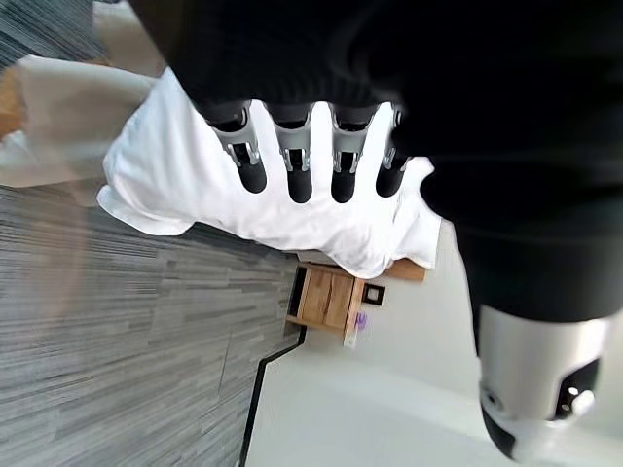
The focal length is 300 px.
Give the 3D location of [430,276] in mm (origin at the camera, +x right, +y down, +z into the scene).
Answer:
(682, 156, 1853)

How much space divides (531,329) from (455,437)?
1.57 m

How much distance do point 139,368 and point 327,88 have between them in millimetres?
1061

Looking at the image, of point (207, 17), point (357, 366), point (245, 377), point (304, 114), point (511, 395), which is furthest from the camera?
point (357, 366)

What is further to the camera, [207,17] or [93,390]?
[93,390]

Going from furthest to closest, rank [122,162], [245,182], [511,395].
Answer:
[122,162], [245,182], [511,395]

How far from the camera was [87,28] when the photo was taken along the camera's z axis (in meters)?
0.60

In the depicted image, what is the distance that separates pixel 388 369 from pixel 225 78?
2.02 metres

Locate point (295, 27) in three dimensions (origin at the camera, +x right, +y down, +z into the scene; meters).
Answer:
(-0.005, -0.044, 0.061)

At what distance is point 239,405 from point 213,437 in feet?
0.60

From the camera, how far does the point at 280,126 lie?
0.12 meters

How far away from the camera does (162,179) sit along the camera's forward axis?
0.34 metres

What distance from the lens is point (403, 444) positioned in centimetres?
136.5

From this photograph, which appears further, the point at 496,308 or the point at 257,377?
the point at 257,377

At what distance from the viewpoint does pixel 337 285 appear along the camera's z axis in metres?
1.70

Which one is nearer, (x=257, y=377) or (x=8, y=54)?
(x=8, y=54)

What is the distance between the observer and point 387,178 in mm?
141

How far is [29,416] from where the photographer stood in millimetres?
650

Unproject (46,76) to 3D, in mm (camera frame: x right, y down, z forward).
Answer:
(-355, -228, 393)

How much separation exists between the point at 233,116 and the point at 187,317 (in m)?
1.06

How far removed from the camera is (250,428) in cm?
157.3

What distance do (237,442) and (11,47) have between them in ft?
5.58

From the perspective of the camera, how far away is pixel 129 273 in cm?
81.1
